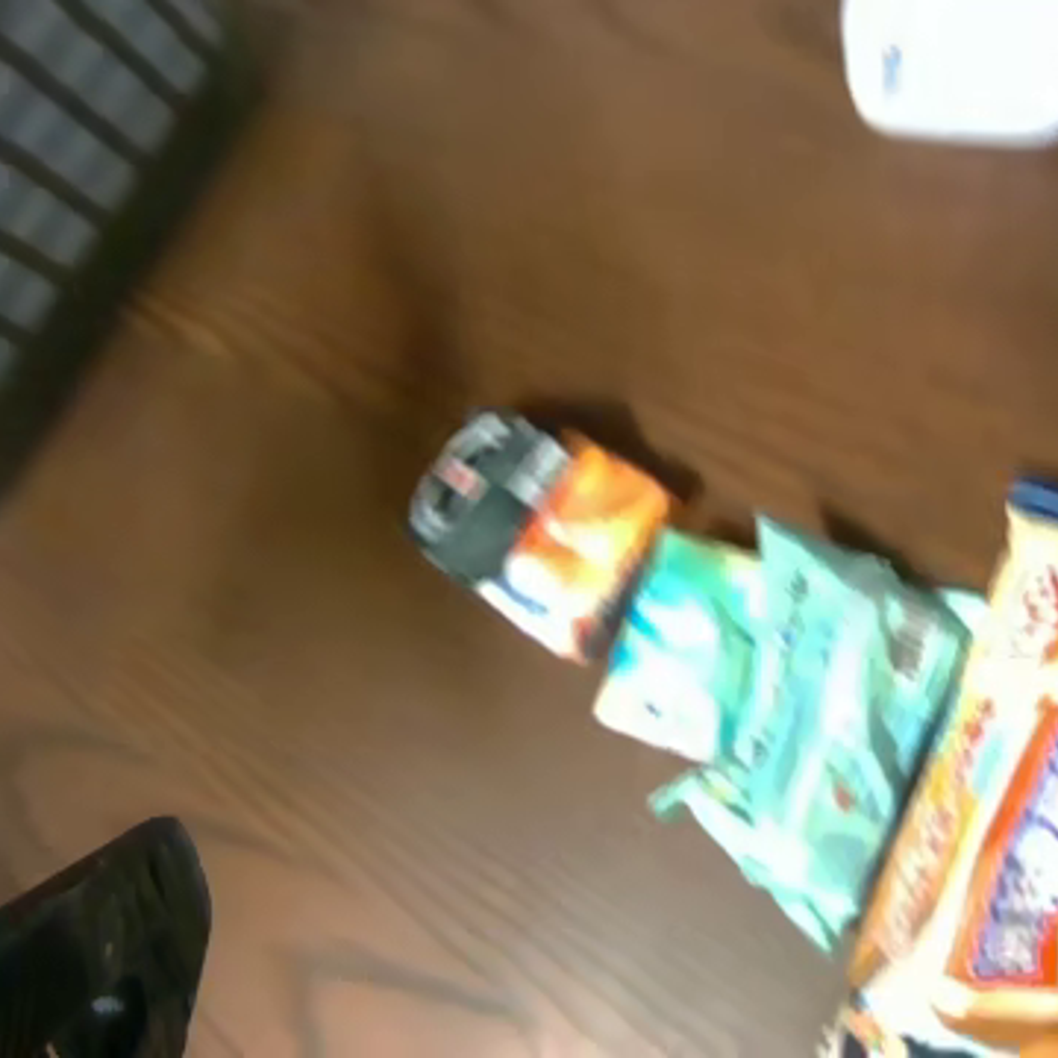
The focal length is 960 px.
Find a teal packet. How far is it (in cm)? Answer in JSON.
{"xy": [794, 797], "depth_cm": 29.0}
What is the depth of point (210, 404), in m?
0.477
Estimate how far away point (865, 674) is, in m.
0.302
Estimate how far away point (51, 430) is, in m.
0.510
